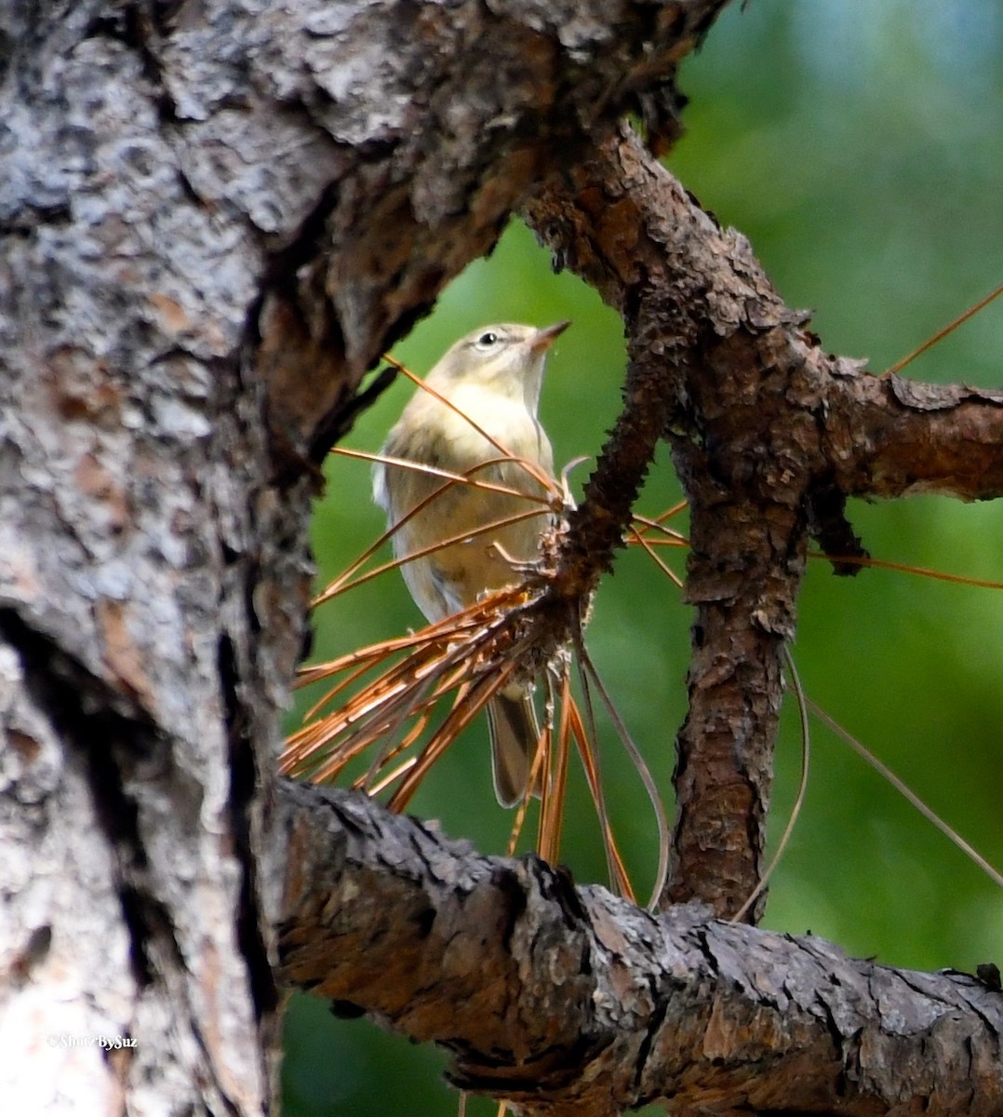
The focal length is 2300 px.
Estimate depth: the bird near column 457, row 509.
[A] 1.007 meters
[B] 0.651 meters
[B] 0.651 meters

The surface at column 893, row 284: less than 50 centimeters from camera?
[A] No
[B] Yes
[A] No

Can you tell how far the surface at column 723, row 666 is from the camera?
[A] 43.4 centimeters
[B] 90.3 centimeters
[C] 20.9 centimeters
[A] 43.4 centimeters

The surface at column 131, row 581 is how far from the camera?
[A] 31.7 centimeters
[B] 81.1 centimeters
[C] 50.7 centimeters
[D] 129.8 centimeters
[A] 31.7 centimeters

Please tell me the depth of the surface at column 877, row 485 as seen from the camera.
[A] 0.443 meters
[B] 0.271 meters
[A] 0.443 meters

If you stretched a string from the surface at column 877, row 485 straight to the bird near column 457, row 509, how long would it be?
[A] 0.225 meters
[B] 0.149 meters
[A] 0.225 meters

